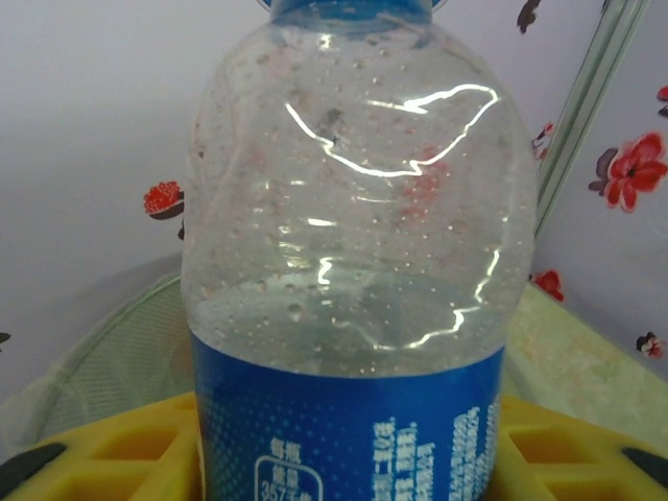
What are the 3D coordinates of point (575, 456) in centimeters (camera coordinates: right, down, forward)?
(3.8, 3.3, 6.4)

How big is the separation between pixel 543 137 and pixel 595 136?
74mm

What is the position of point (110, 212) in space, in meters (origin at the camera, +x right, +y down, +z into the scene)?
(-0.174, -0.029, 0.317)

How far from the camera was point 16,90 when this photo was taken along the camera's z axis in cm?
24.5

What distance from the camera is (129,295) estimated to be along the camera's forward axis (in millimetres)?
368

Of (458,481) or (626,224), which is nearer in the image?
(458,481)

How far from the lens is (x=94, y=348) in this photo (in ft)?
0.777

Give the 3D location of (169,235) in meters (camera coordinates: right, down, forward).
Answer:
(-0.143, -0.013, 0.357)

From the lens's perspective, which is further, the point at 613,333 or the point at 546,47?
the point at 613,333

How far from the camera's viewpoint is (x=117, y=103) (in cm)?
27.9

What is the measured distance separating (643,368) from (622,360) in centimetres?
2.7

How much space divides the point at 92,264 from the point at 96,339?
117 millimetres

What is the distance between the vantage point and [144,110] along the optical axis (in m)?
0.290

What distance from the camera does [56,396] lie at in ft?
0.688

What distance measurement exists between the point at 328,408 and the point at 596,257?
2.449 ft

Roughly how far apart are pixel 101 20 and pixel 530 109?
51.1 centimetres

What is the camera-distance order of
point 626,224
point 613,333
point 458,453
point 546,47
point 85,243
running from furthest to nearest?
1. point 613,333
2. point 626,224
3. point 546,47
4. point 85,243
5. point 458,453

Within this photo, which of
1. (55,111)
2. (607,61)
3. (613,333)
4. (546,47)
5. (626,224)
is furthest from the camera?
(613,333)

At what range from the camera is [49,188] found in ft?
0.933

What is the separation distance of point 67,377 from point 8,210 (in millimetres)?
137

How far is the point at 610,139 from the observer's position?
1.931 ft

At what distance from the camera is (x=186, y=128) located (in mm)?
314

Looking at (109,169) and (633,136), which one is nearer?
(109,169)
